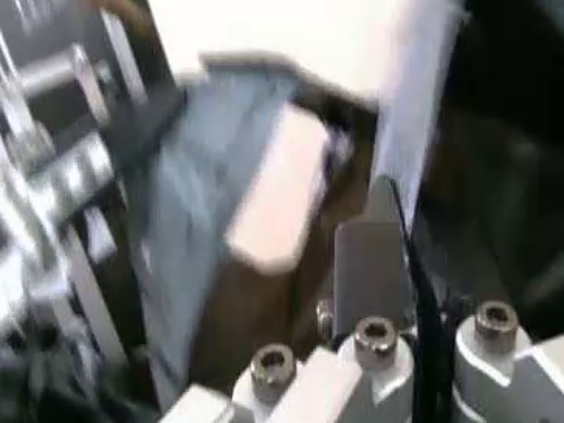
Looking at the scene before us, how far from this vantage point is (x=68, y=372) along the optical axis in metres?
0.868

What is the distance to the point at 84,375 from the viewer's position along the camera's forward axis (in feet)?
2.897

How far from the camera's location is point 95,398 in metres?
0.878

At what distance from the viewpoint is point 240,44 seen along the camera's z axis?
67.3 centimetres

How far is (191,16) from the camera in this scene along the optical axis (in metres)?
0.721

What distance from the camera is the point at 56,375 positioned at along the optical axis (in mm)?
856

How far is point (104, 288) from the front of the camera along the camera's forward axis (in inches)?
46.21

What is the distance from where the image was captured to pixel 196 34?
728mm

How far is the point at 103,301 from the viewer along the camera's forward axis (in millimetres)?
1168
